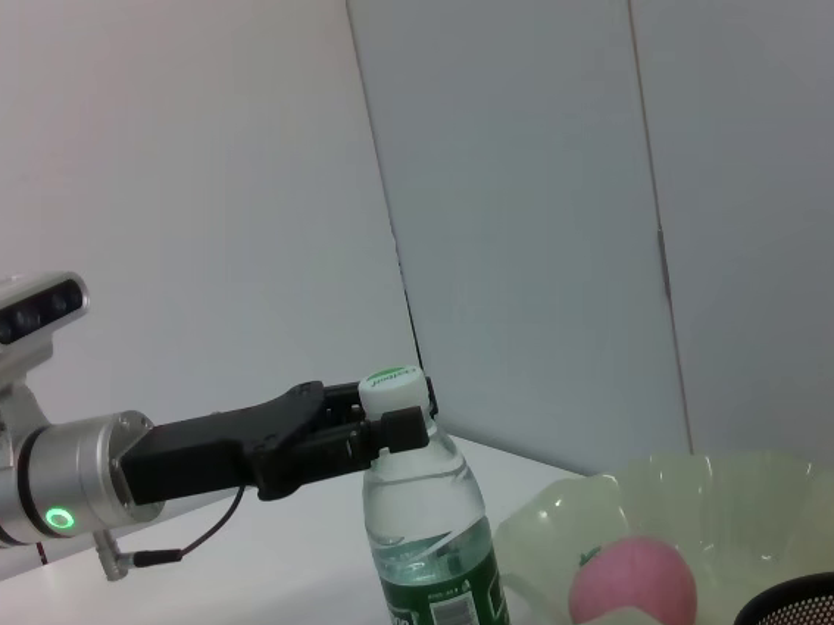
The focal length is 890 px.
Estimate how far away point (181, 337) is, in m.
0.840
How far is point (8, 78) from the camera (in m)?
0.741
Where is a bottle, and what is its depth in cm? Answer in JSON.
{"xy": [425, 508], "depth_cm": 41.6}
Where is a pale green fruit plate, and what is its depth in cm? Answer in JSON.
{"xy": [755, 521], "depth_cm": 53.9}
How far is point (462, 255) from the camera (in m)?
0.815
